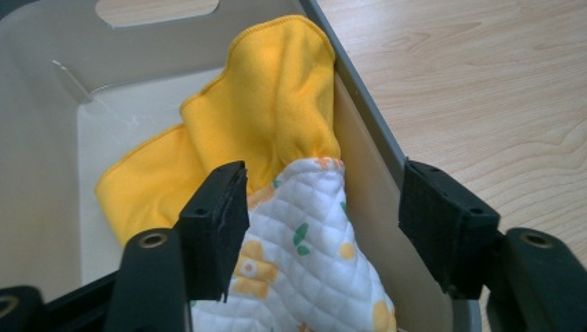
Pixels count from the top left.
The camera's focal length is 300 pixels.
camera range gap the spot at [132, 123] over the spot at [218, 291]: 16.4 cm
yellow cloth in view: 1
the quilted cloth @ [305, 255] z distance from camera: 13.1 cm
